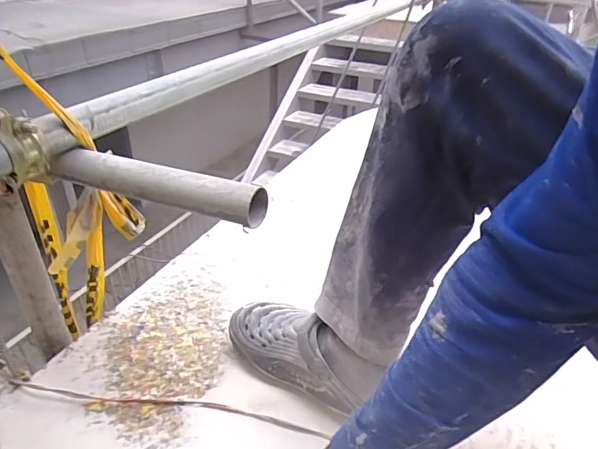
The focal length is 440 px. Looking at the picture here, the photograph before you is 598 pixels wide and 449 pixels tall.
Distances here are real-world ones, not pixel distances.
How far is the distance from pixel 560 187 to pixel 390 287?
261 millimetres

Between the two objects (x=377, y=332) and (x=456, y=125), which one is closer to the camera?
(x=456, y=125)

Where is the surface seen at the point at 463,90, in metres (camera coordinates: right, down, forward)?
(0.146, -0.119, 0.394)

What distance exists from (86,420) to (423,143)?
569 mm

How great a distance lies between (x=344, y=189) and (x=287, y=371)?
2.826 feet

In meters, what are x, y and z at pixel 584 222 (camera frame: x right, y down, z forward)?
(0.174, -0.001, 0.270)

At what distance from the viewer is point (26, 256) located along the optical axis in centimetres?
63.1

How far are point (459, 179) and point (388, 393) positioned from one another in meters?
0.212

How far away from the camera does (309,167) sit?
1413 mm

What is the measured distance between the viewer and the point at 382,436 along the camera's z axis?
371 millimetres

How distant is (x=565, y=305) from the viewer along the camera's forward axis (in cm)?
29.5

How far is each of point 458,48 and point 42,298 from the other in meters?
0.661

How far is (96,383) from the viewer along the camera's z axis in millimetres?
659

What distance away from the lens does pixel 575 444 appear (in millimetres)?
600

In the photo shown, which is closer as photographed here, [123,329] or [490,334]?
[490,334]

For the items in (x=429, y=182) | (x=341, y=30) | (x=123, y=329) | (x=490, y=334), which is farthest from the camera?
(x=341, y=30)

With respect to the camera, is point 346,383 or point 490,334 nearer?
point 490,334

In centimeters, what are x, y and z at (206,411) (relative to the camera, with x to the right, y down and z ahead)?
(-13.0, 26.4, 62.6)

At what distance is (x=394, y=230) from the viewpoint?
481mm

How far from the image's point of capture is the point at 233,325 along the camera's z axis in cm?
69.5

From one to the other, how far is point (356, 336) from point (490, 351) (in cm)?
26.1

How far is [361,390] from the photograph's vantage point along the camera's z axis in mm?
590

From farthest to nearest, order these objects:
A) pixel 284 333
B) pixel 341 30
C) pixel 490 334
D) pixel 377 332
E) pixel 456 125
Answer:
pixel 341 30 → pixel 284 333 → pixel 377 332 → pixel 456 125 → pixel 490 334
